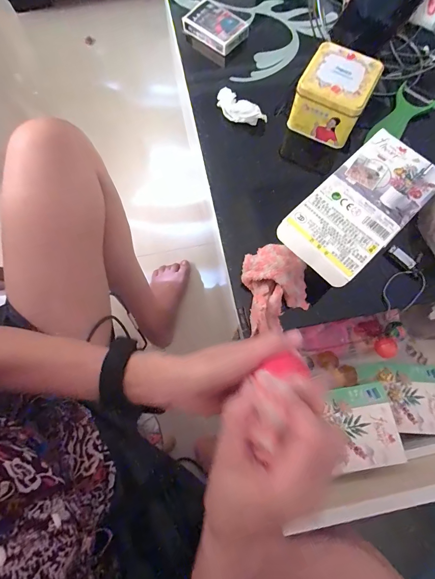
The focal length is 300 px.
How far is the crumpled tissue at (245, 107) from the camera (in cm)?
45.0
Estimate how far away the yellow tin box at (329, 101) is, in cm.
42.6
